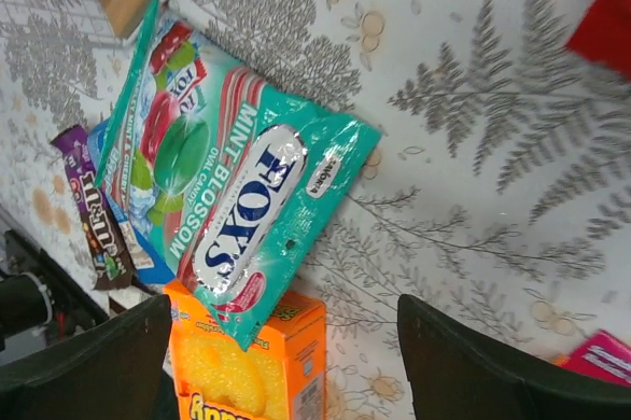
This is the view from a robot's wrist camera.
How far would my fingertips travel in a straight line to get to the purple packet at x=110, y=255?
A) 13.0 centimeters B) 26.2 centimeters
B
